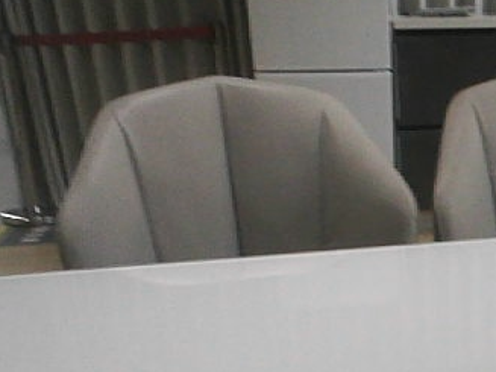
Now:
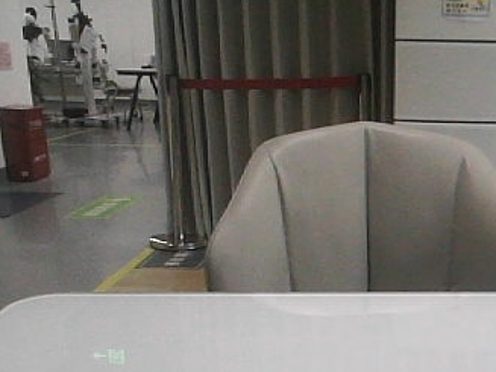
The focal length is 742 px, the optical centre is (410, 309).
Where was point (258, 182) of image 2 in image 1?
[107, 147]
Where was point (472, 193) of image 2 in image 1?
[336, 147]
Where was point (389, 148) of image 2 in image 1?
[244, 103]
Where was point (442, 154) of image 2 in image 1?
[302, 108]
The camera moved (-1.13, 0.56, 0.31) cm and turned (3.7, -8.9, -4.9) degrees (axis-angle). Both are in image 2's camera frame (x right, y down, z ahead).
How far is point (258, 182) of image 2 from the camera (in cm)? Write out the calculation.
Match in image 1: (107, 147)
Lens distortion: small
With the camera's turn undone = (107, 147) rotated by (-3.7, 8.9, 4.9) degrees = (249, 184)
Shift in x = 249 - 258 = -9 px, too small to triangulate
Depth ≈ 107.7 cm
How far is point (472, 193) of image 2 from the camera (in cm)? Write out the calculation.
Match in image 1: (336, 147)
Lens distortion: small
With the camera's turn undone = (336, 147) rotated by (-3.7, 8.9, 4.9) degrees = (464, 196)
Shift in x = 464 - 472 = -8 px, too small to triangulate
Depth ≈ 111.6 cm
